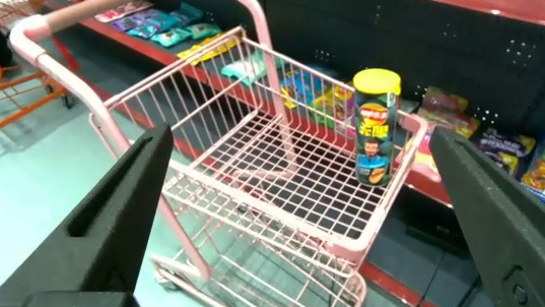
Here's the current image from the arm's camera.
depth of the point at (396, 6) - 86.3 centimeters
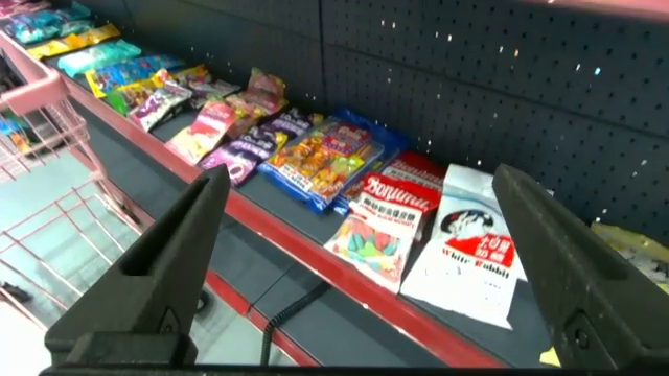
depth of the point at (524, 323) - 43.5 centimeters
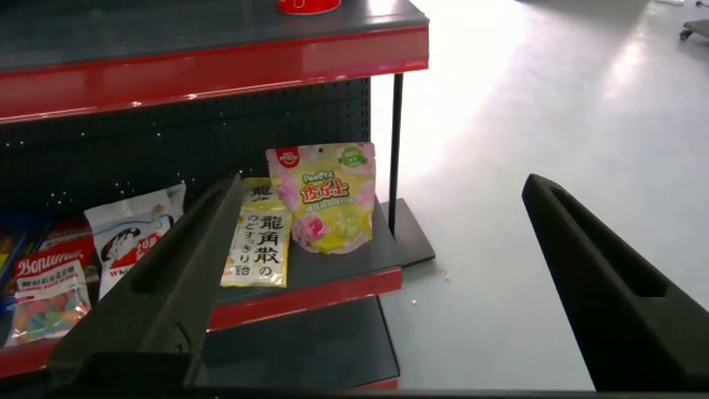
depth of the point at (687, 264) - 121.7 centimeters
